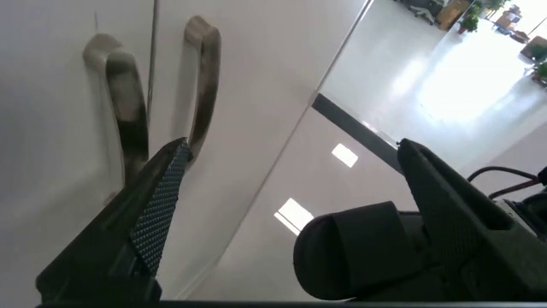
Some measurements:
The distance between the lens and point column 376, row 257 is 29.6 centimetres.
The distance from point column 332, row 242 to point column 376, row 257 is 5.0 centimetres.
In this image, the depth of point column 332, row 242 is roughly 32.5 centimetres.
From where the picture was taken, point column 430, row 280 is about 29.0 centimetres away.
